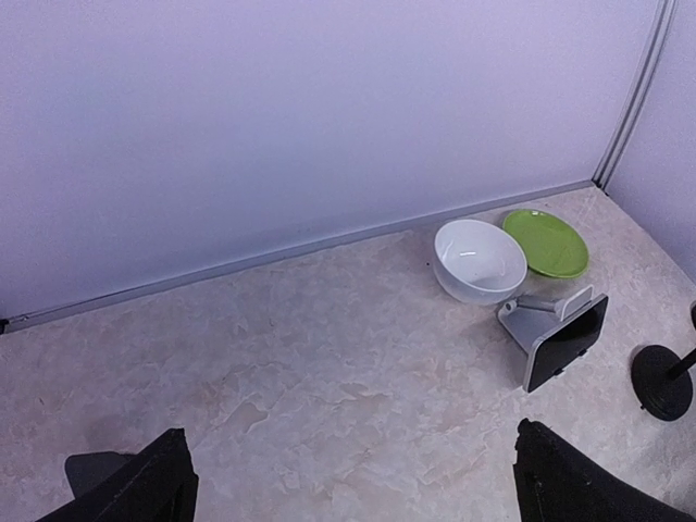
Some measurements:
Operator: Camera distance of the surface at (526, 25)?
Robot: 416 millimetres
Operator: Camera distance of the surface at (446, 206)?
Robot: 615 millimetres
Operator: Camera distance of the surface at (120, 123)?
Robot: 324 millimetres
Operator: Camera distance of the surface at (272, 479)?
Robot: 308 millimetres
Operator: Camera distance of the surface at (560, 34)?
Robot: 443 millimetres
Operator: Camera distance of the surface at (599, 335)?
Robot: 406 millimetres
